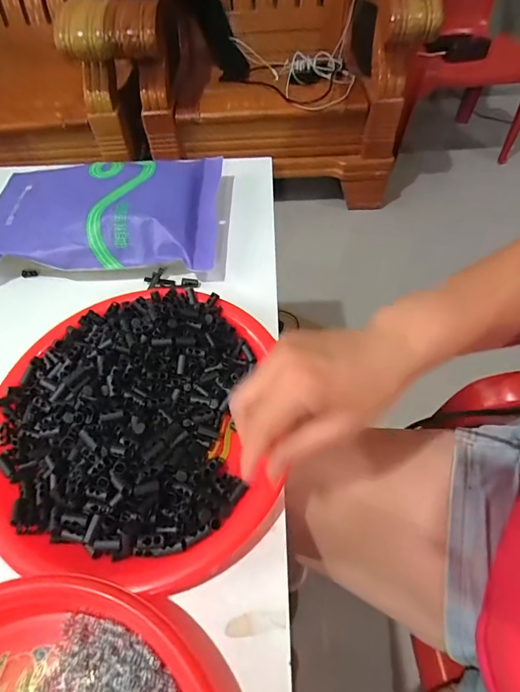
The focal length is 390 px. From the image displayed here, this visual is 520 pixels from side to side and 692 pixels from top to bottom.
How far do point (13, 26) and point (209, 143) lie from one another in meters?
0.843

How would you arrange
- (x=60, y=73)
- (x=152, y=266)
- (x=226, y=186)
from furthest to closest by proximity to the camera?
(x=60, y=73) > (x=226, y=186) > (x=152, y=266)

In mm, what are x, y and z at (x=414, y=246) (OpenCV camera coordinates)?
(622, -410, 1560)

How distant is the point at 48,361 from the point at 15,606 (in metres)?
0.184

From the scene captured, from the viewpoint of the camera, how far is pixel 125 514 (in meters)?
0.289

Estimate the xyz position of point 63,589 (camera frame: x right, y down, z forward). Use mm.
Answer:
(-128, 156, 258)

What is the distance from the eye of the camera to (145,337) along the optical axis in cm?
34.9

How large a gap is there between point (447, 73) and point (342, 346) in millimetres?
1393

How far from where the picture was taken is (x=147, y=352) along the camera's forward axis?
0.352 meters

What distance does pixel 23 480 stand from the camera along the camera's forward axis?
308mm

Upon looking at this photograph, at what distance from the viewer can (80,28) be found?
2.710 ft

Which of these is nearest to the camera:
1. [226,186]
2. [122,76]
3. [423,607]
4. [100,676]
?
[100,676]

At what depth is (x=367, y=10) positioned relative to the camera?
3.577 feet

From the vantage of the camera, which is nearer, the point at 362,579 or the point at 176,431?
the point at 176,431

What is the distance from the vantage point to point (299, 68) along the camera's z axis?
1067 millimetres

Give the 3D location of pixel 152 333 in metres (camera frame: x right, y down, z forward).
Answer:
(-0.100, -0.013, 0.353)

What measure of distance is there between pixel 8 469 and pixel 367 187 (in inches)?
47.79

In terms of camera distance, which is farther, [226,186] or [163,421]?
[226,186]

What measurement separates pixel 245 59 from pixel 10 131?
795 mm

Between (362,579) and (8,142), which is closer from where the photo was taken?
(362,579)

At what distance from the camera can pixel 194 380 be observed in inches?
13.83

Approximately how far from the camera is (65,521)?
27.9 cm

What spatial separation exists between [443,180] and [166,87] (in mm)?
1040
